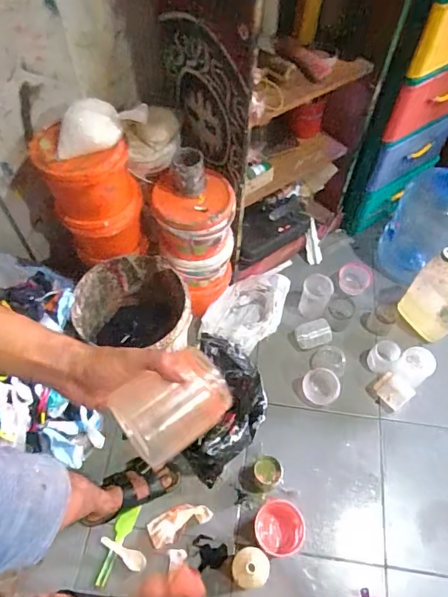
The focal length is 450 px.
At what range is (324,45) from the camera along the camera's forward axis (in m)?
1.303

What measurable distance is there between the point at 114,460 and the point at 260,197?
89.2cm

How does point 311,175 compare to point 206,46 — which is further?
point 311,175

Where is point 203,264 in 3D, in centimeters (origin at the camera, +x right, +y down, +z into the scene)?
(-6.0, -9.9, 132.6)

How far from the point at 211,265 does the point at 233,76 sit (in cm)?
51.6

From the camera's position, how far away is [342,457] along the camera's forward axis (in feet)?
4.424

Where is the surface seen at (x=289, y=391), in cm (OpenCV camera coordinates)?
(20.9, 29.6, 144.8)

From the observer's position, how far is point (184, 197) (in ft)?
3.981

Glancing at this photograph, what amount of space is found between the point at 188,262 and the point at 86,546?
32.24 inches

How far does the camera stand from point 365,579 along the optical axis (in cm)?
120.2

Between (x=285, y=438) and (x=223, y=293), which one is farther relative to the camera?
(x=223, y=293)

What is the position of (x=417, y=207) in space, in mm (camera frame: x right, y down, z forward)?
(657, -310, 1537)

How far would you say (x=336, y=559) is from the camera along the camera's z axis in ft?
4.066

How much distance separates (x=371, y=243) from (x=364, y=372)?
554 mm

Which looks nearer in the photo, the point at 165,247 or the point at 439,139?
the point at 165,247

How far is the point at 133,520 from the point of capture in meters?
1.253

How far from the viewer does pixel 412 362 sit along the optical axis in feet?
4.644

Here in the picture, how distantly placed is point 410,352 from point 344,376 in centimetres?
21.6

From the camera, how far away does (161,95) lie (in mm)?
1232

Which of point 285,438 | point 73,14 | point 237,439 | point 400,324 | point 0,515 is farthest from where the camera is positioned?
point 400,324

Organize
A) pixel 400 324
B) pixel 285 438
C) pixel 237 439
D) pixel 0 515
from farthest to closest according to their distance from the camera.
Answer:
pixel 400 324 → pixel 285 438 → pixel 237 439 → pixel 0 515

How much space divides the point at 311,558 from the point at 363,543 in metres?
0.149

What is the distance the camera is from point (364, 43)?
1.264m
